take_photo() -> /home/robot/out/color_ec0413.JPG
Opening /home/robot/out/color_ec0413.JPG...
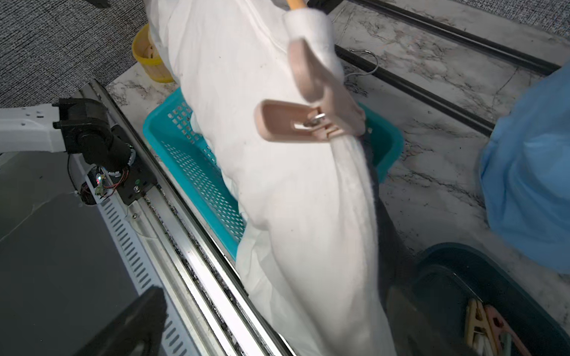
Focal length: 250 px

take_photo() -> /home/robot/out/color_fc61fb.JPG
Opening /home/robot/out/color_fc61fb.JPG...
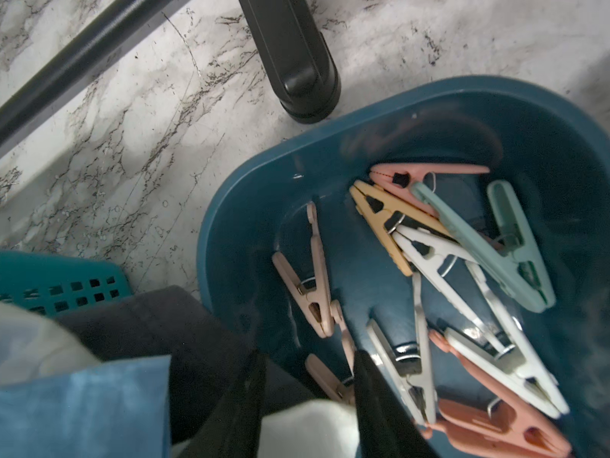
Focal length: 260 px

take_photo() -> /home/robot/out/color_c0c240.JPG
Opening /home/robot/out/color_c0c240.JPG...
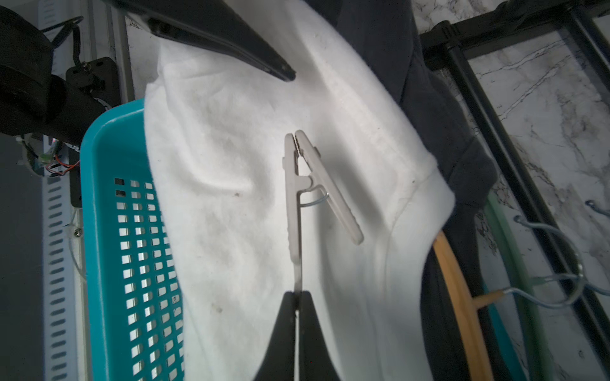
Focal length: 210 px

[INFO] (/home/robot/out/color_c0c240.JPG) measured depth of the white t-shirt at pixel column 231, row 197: 0.132 metres
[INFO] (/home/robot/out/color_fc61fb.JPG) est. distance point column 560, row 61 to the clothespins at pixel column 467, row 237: 0.105 metres
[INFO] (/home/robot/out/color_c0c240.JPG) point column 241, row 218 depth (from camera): 0.132 metres
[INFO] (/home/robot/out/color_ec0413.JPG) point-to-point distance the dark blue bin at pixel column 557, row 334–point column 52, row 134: 0.678 metres
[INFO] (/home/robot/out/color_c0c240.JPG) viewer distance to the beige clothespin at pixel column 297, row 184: 0.102 metres
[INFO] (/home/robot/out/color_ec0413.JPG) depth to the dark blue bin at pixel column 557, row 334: 0.270 metres
